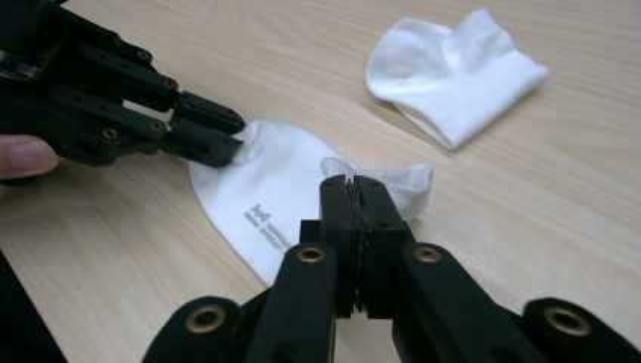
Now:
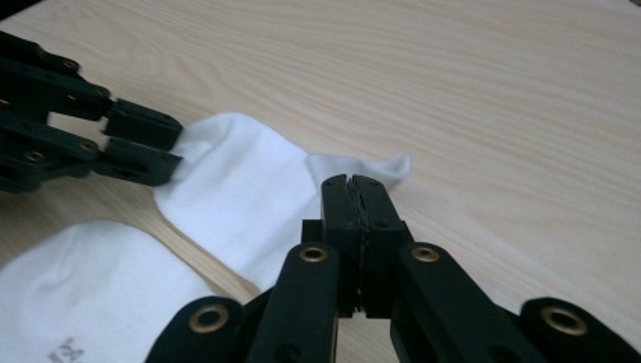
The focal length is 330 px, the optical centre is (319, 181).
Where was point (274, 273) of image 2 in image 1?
hidden
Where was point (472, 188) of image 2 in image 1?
[557, 125]
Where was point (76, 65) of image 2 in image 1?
moved
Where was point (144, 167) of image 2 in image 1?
moved
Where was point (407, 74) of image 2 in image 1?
hidden
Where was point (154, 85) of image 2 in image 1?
[239, 37]
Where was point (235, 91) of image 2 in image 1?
[316, 42]
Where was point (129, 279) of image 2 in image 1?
[239, 193]
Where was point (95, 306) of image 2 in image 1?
[211, 214]
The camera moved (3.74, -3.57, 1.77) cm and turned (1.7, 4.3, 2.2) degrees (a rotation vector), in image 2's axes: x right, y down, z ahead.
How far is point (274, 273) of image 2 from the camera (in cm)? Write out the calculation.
In image 1: hidden, so can't triangulate
Depth ≈ 16.2 cm
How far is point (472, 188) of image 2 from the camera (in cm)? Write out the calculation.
In image 1: (557, 125)
Lens distortion: small
Without the rotation = (557, 125) rotated by (-1.7, -4.3, -2.2) degrees = (518, 129)
Shift in y = 129 - 188 = -59 px
Pixels from centre = 129 - 181 = -52 px
Depth = (focal length × move down - pixels from centre × move ahead) / shift = (330 × (-3.57) - (-52) × 1.77) / (-59) = (-1178.1 - (-92.04)) / (-59) = -1086.06 / (-59) = 18.4 cm
